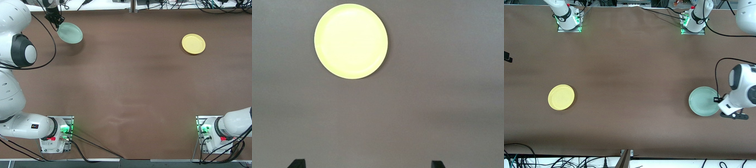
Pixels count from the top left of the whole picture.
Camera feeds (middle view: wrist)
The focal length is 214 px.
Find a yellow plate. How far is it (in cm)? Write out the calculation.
Position in the image: (351, 42)
Opposite edges: (351, 4), (351, 79)
Apparent size = 79 - 4 = 75 px
Actual size ≈ 18.5 cm
Distance from the camera = focal length · actual size / apparent size = 214 · 18.5 / 75 = 52.8 cm
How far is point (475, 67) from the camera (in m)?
0.552
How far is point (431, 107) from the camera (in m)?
0.583
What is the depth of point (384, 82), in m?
0.571
